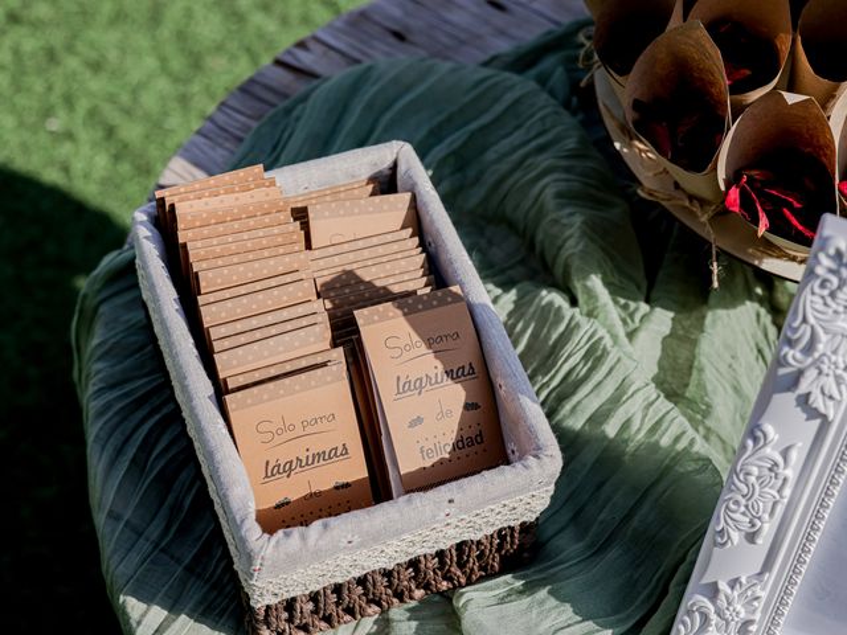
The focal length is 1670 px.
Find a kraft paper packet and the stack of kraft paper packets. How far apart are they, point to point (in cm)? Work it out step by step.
Kraft paper packet: pixel (433, 388), depth ≈ 87.7 cm
Stack of kraft paper packets: pixel (328, 343), depth ≈ 89.0 cm
Difference across the image ≈ 6.0 cm
Depth difference = 89.0 - 87.7 = 1.3 cm
Distance = √(difference across the image² + depth difference²) = √(6.0² + 1.3²) = 6.1 cm
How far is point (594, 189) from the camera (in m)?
1.063
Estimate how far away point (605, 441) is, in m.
0.953
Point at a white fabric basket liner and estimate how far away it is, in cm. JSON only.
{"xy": [385, 519], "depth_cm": 81.2}
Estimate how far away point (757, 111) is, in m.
0.897
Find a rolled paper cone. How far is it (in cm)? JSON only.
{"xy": [678, 87], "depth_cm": 93.3}
